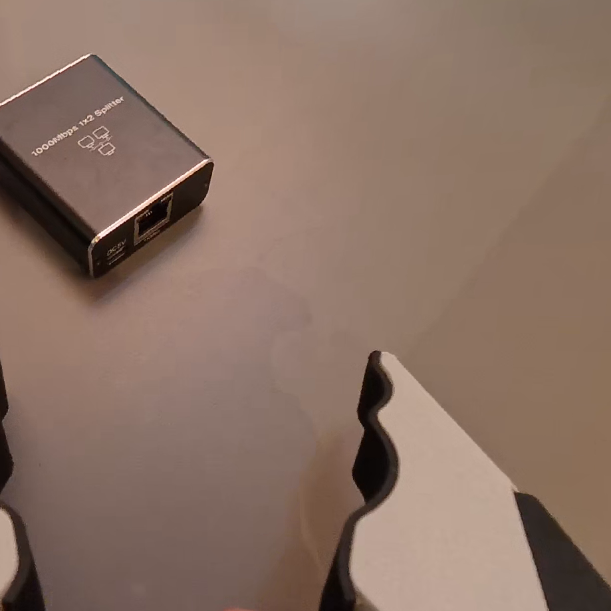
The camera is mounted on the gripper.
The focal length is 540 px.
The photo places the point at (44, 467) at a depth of thirteen centimetres.
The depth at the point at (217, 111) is twenty-two centimetres.
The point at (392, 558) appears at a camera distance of seven centimetres.
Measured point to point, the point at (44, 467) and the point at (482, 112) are twenty-two centimetres apart.
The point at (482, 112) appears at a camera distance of twenty-six centimetres.
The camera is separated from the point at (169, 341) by seventeen centimetres.
